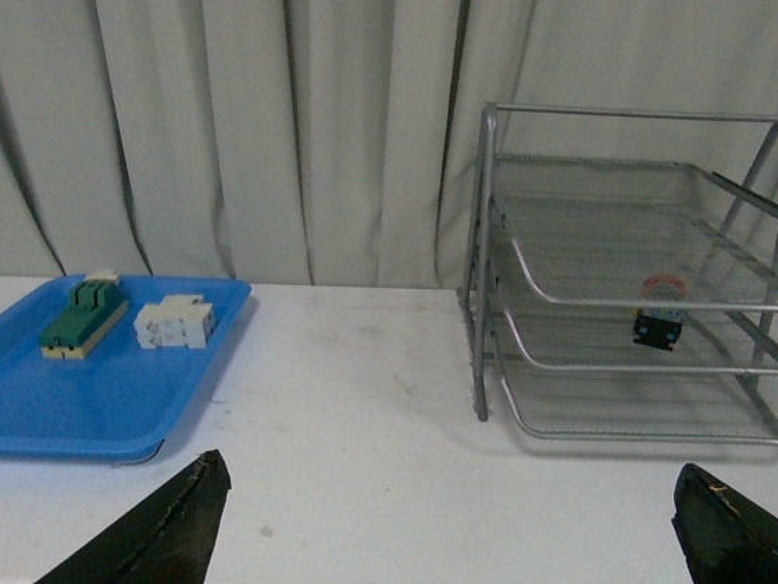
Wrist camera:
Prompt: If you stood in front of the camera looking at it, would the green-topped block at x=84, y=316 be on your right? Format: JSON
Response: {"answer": "yes"}

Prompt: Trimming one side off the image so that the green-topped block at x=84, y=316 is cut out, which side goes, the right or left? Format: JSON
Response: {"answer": "left"}

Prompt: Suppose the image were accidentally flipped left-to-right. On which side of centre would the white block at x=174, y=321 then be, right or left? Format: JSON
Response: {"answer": "right"}

